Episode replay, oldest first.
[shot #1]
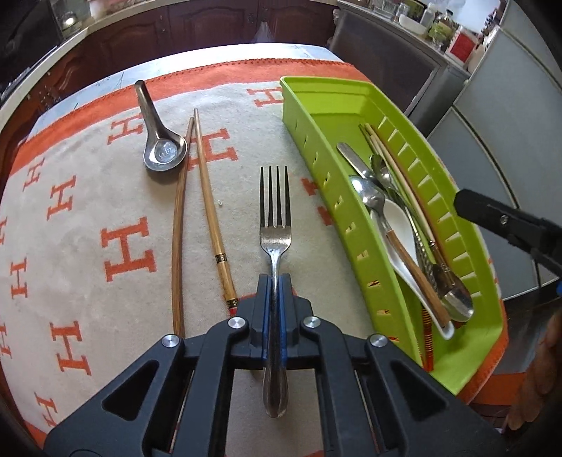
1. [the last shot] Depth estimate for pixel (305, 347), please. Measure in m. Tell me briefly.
Roughly 0.067 metres.
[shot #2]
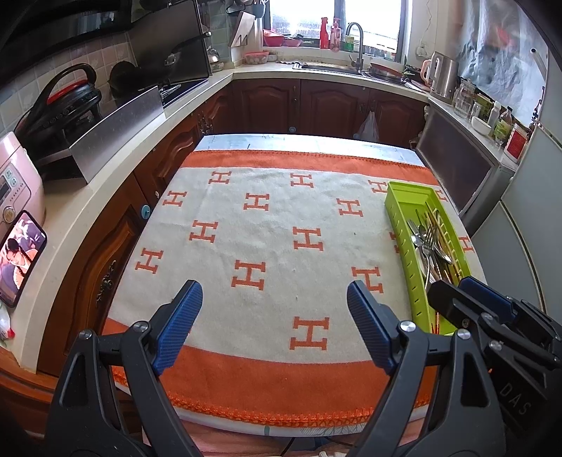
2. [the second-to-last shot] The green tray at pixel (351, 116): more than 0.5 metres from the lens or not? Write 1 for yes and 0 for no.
0
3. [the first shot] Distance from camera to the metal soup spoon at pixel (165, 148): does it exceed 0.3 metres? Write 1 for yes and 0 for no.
0
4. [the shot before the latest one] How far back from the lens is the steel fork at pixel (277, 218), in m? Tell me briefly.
About 0.154 metres.
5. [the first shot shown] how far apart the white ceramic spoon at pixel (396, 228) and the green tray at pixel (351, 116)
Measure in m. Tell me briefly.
Around 0.152 metres, point to point.
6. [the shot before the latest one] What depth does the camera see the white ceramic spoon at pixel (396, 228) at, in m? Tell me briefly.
The camera is 0.154 metres from the white ceramic spoon at pixel (396, 228).
